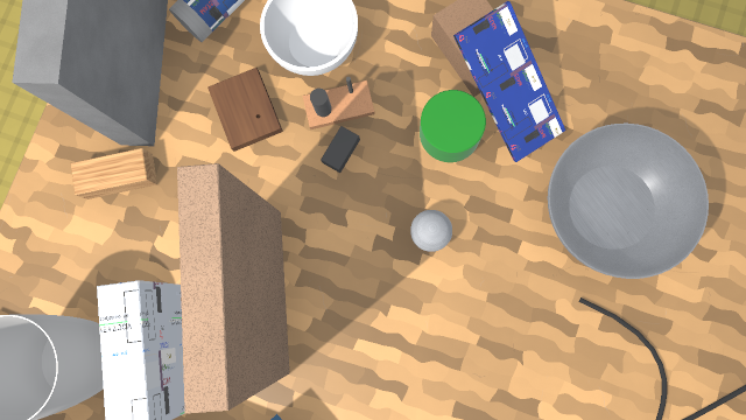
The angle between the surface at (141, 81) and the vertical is 0°.
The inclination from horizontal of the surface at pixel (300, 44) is 0°.
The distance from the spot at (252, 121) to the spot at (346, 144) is 3.9 inches.
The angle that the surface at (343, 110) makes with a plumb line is 90°.
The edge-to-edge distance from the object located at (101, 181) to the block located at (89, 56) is 0.3 inches.
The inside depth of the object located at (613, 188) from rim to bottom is 1.8 inches.
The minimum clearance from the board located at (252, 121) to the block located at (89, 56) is 2.1 inches.
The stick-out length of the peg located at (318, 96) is 1.5 inches.
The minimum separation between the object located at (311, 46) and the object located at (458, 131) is 3.5 inches.
